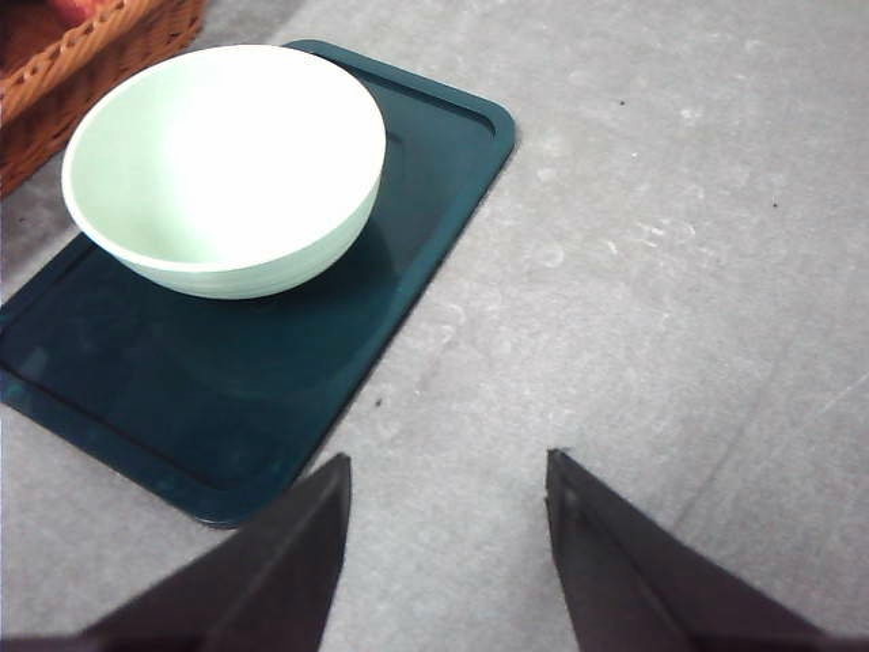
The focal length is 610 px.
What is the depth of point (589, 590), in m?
0.095
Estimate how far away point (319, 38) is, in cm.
40.0
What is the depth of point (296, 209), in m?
0.311
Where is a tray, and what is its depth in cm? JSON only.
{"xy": [209, 400], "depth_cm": 26.6}
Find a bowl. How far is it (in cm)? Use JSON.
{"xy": [222, 173], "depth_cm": 30.7}
